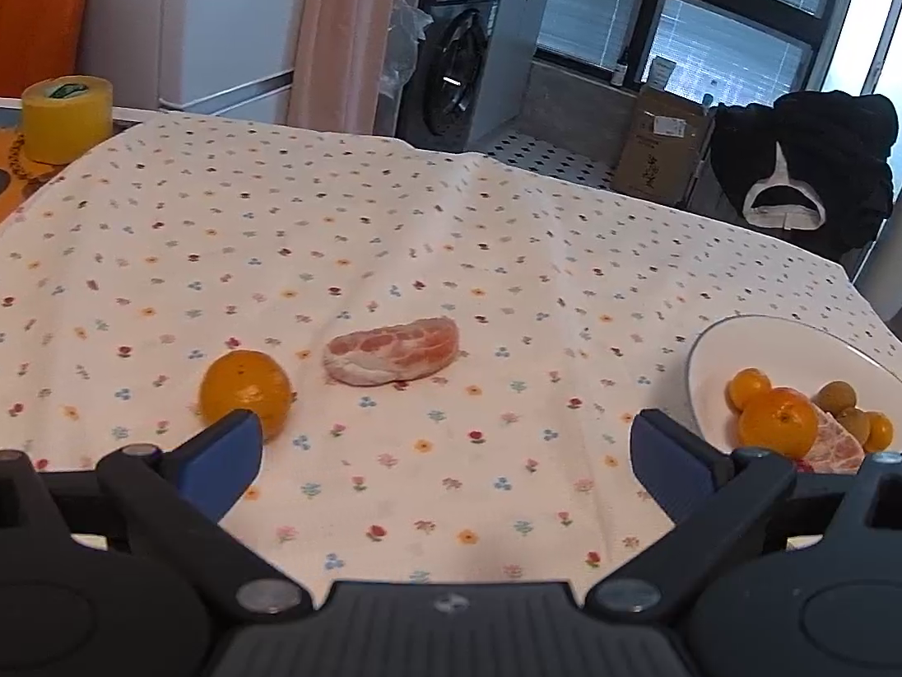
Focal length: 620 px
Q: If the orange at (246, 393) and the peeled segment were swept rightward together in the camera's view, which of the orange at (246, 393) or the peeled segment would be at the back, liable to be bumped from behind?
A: the orange
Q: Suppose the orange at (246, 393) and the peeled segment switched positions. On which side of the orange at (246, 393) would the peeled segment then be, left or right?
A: left
